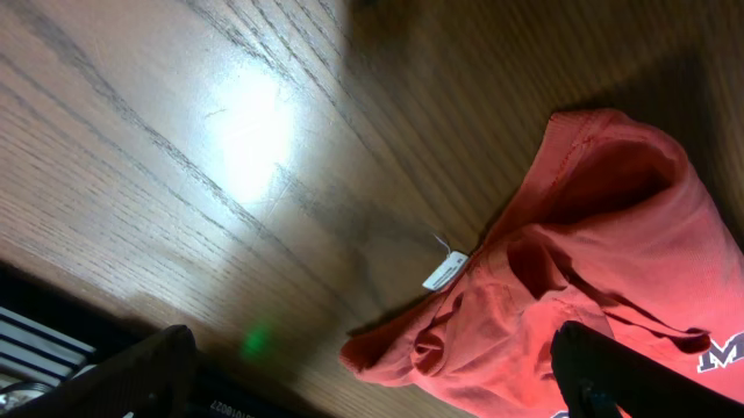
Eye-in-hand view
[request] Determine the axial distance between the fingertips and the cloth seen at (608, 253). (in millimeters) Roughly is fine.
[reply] 76 mm
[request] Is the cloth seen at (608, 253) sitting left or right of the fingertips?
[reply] Right
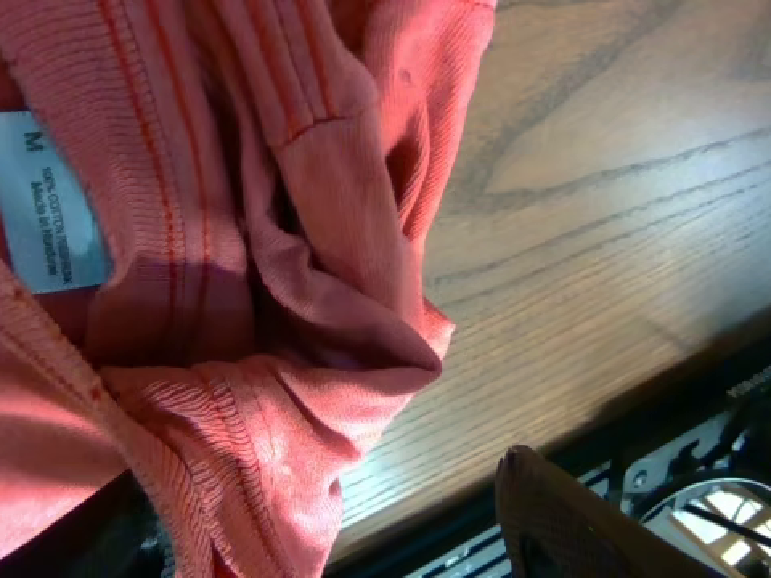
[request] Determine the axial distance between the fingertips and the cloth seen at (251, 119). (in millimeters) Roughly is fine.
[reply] 24 mm
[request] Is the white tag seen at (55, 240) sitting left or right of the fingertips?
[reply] Left
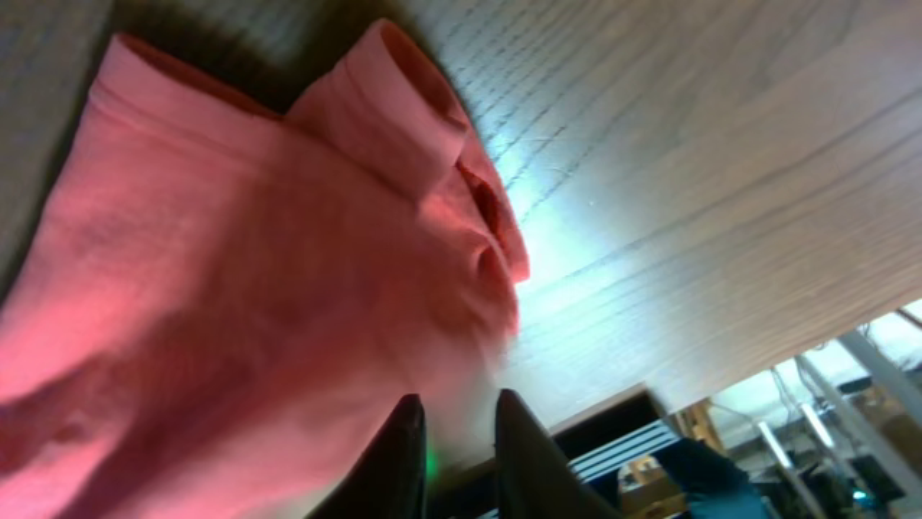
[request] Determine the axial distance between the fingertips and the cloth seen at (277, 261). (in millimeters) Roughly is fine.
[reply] 79 mm
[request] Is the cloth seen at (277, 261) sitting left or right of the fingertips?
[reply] Left
